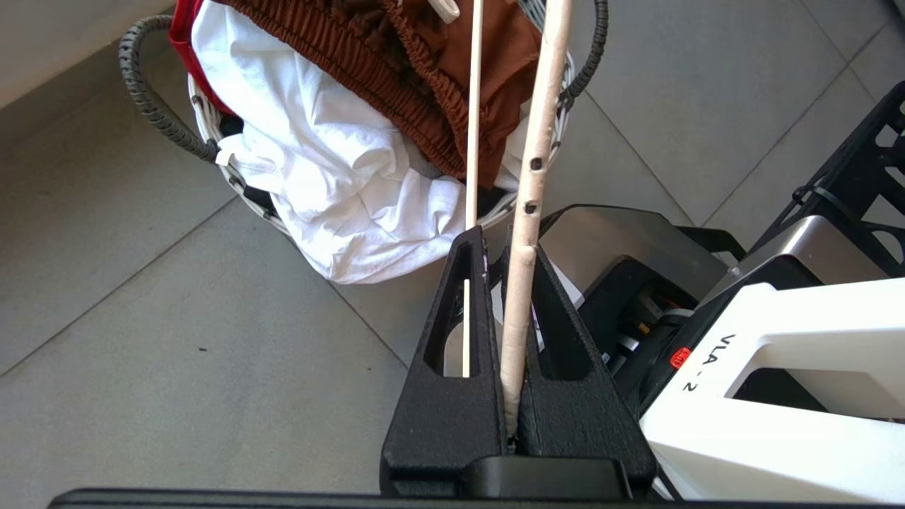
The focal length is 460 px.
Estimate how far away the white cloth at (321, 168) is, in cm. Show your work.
True size ≈ 25.7 cm
Endpoints: (198, 61), (429, 262)
Size in pixels = √((429 − 198)² + (262 − 61)²) = 306 px
Distance = focal length × true size / size in pixels = 460 × 25.7 / 306 = 38.6 cm
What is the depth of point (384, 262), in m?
0.427
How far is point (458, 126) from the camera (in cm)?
37.0
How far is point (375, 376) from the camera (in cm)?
75.6
